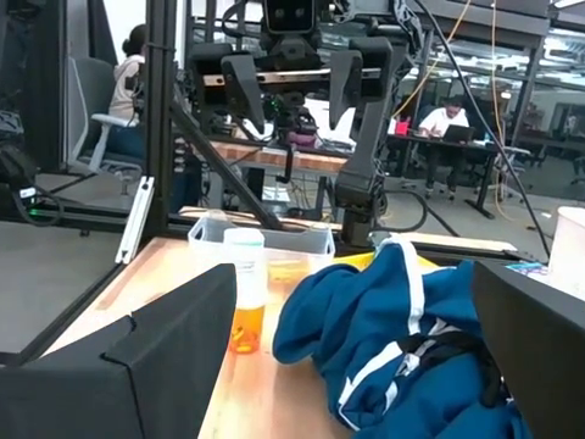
To get the bottle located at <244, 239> to the blue garment located at <371, 321>, which way does it have to go in the frame: down or up?
(A) up
(B) down
(B) down
Which side of the image would the blue garment located at <371, 321> move toward on its way to the bottle, the left or the right?
(A) left
(B) right
(A) left
The bottle is staying where it is; to get the blue garment located at <371, 321> there, must it go farther from the camera or closer to it?
(A) closer
(B) farther
(B) farther
